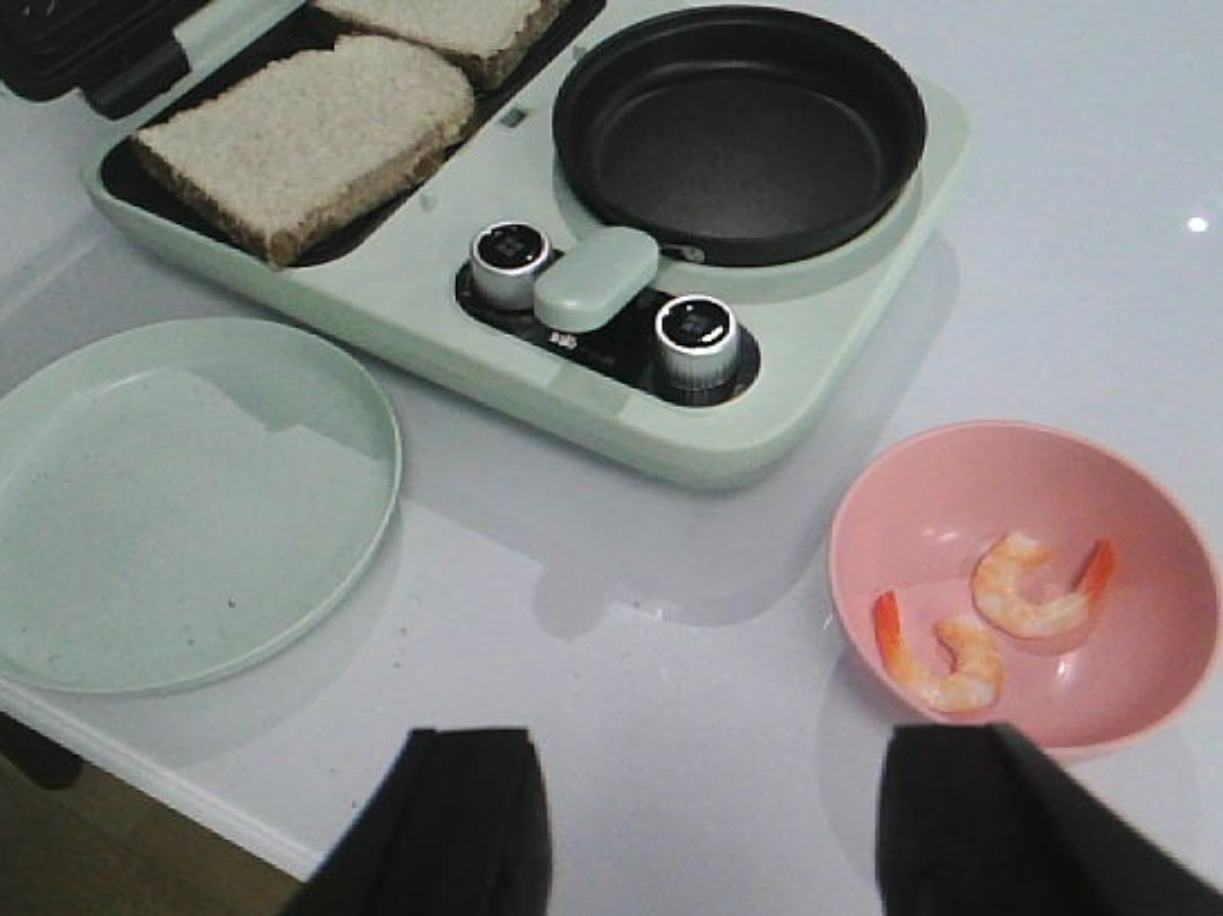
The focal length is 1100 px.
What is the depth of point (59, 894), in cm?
114.1
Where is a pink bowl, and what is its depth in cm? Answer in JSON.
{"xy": [1163, 652], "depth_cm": 39.0}
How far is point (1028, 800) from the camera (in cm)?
9.4
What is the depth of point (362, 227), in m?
0.477
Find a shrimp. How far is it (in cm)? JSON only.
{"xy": [995, 602], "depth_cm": 42.7}
